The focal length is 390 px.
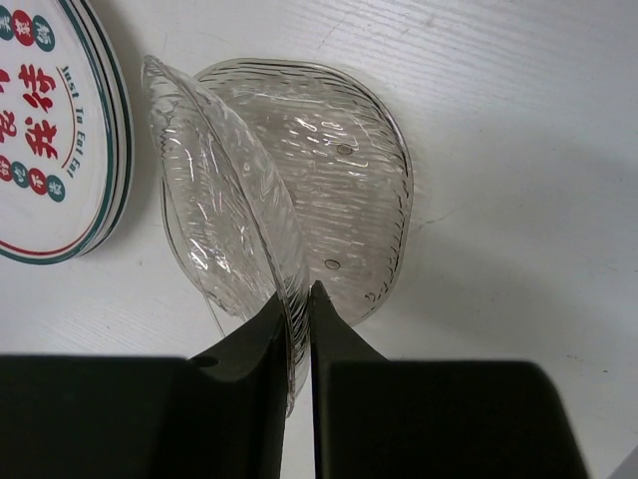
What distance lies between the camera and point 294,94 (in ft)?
0.664

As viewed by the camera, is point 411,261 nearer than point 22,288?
Yes

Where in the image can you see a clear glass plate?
(224, 221)

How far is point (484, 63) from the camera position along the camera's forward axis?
16.8 centimetres

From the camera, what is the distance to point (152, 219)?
0.264 m

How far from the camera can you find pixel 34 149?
25.8cm

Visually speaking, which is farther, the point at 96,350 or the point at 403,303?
the point at 96,350

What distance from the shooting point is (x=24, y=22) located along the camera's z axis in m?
0.225

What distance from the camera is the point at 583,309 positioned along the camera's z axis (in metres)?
0.187

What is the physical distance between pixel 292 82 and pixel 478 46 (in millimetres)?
89

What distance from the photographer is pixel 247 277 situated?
0.186 m

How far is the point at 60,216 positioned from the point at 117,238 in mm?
38

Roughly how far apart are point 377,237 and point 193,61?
140 millimetres

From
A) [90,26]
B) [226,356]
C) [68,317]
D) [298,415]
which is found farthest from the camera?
[68,317]

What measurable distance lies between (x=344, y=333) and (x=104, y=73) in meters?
0.197

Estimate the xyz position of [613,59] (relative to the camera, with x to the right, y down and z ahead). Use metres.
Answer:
(0.116, -0.073, 0.153)

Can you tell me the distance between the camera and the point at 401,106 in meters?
0.186

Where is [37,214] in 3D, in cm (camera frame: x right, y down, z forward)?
(-19.9, -2.2, 27.3)
